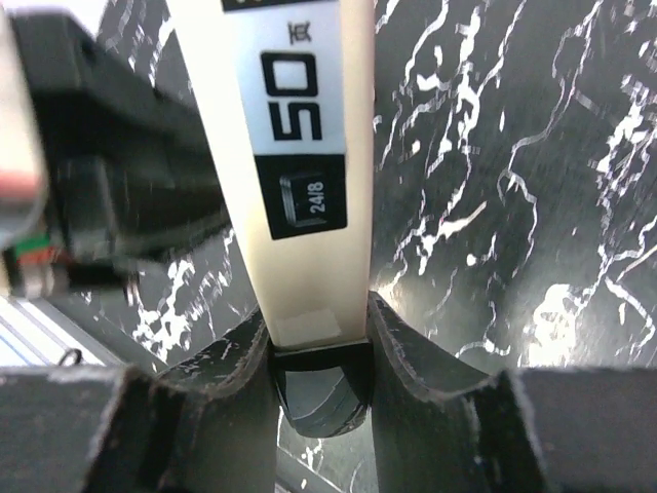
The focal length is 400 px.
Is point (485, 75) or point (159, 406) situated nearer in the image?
point (159, 406)

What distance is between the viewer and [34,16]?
96 mm

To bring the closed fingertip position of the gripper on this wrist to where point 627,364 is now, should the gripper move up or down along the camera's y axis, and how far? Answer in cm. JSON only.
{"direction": "down", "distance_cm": 4.7}

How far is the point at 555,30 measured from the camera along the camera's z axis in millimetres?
259

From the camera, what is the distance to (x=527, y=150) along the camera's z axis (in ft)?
0.859

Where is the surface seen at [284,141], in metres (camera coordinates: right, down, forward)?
(-0.008, -0.017, 0.064)

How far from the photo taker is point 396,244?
0.294 m

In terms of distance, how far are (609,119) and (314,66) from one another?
0.260 m

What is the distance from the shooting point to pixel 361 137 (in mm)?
66

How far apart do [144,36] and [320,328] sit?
1.472ft

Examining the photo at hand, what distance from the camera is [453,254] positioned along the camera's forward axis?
27.7 centimetres

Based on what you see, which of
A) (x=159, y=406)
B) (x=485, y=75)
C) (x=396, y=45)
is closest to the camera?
(x=159, y=406)

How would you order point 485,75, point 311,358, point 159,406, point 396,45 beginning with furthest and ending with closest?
point 396,45, point 485,75, point 311,358, point 159,406

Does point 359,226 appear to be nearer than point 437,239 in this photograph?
Yes

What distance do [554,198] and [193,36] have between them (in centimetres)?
25.7

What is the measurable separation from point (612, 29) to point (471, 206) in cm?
13.6

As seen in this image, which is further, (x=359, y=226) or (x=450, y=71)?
(x=450, y=71)

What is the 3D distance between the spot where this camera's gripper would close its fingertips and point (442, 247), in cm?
15.5

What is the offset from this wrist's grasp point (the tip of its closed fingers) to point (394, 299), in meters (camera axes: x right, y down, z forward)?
(0.047, 0.016, 0.143)

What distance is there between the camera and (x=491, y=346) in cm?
26.3

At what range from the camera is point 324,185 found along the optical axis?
7.1cm

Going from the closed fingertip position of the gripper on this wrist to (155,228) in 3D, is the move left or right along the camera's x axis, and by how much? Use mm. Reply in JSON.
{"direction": "left", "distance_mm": 50}

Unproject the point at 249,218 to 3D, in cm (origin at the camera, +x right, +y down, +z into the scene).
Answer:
(-1.5, -0.6, 7.5)

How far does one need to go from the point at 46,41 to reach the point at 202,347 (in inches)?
11.98

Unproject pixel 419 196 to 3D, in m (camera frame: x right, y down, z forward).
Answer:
(0.062, -0.039, 0.290)

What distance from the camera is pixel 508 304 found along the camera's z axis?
0.855 feet

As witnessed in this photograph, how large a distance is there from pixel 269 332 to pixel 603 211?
0.233 meters
